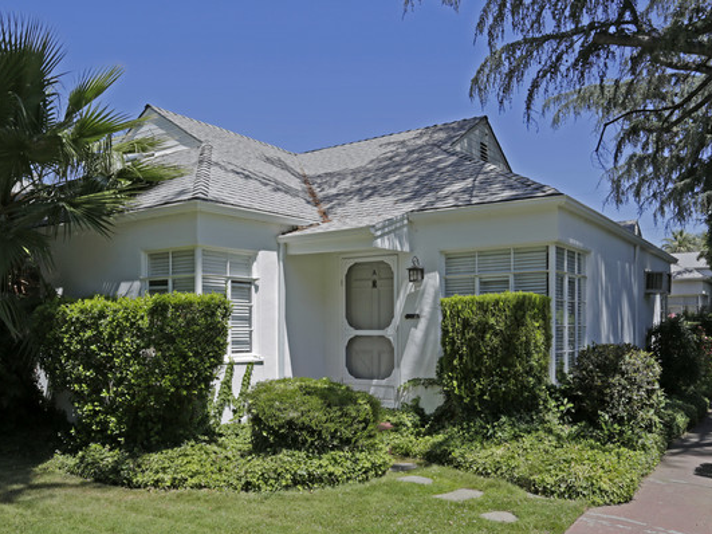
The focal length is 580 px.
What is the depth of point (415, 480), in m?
6.789
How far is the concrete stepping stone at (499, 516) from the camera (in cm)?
547.7
